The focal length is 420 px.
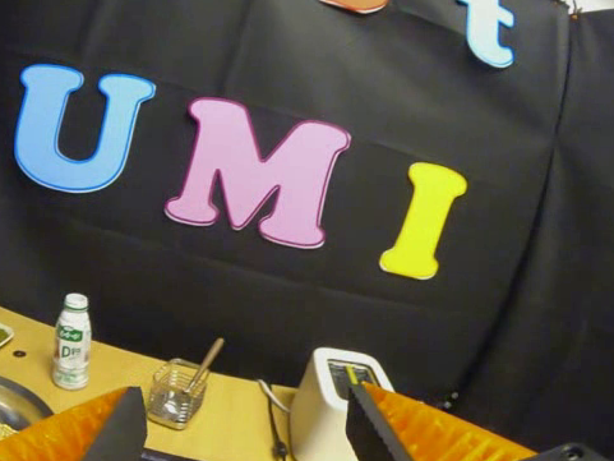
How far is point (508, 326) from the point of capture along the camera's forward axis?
1073 mm

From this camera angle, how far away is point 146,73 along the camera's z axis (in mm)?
841

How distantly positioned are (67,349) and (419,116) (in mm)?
957

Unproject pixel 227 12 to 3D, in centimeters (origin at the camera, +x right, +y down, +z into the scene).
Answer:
(-17.3, -59.3, 84.4)

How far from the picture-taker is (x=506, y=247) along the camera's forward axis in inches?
42.17

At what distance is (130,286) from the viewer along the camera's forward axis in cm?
93.4

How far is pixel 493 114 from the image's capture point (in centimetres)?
99.2

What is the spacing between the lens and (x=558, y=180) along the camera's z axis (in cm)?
103.6

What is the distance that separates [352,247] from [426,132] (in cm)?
37.3

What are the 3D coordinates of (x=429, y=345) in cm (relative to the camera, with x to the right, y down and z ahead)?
(35.5, 36.8, 109.4)

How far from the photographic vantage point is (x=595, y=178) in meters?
0.919

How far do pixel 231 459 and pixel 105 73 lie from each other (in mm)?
946

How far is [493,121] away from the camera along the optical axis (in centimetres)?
99.6

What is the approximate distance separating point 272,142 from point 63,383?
0.728 m

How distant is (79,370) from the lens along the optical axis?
61.0cm

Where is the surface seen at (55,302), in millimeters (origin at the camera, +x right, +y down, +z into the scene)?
(-642, 222, 907)

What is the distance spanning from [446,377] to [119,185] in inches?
43.36

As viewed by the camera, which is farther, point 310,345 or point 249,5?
point 310,345

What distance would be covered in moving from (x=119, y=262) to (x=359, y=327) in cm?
63.4

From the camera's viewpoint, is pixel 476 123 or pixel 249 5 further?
pixel 476 123
